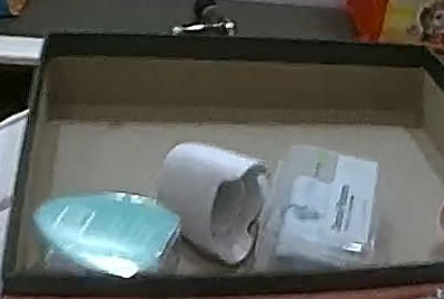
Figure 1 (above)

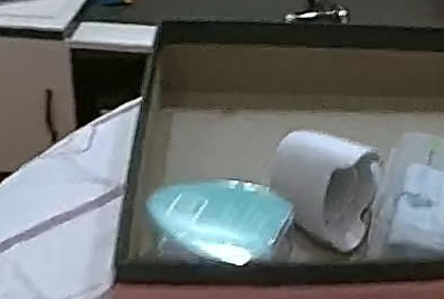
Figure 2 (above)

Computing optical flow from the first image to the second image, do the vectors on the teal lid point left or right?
right
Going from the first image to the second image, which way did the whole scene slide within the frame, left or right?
right
